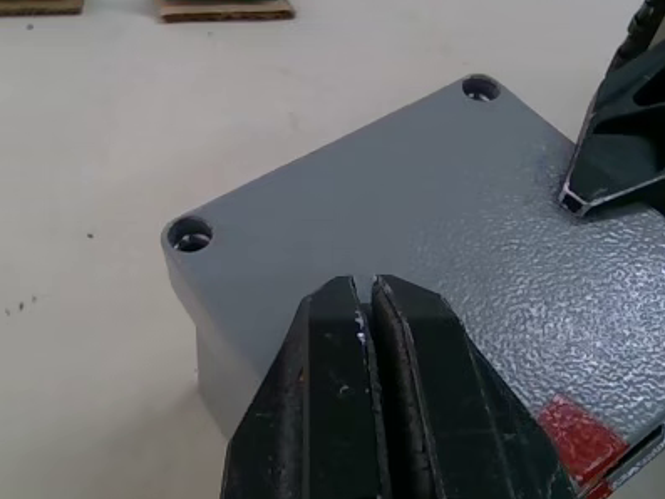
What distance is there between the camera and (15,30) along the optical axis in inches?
8.53

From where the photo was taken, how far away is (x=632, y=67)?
0.429 ft

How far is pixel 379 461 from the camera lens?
62 mm

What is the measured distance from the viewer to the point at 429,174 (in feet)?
0.40

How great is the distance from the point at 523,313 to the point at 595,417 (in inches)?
0.74

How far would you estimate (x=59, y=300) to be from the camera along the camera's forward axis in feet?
0.52

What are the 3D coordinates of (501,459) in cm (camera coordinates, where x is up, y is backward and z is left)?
(-2.0, -6.3, -1.6)

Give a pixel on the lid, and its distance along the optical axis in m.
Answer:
(505, 246), 0.113 m

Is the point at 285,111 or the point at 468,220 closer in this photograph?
the point at 468,220

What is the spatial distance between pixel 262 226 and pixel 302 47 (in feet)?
0.47

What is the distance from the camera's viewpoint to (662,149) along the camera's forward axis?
0.404 feet

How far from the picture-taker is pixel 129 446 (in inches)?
5.51

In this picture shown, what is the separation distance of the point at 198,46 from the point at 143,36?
20 millimetres

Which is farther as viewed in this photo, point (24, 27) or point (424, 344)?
point (24, 27)

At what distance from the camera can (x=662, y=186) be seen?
12.2 cm

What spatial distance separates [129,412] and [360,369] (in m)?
0.09

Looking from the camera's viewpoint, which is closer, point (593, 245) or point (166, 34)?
point (593, 245)

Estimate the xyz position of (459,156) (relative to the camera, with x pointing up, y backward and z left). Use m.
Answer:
(0.017, -0.124, -0.024)
